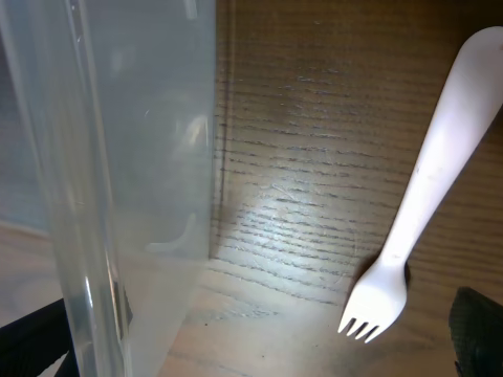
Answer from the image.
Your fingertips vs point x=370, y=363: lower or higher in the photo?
higher
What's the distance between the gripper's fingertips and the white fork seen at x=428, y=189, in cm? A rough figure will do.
about 8 cm
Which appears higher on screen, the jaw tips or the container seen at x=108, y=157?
the container seen at x=108, y=157
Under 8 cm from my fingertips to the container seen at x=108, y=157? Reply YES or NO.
NO
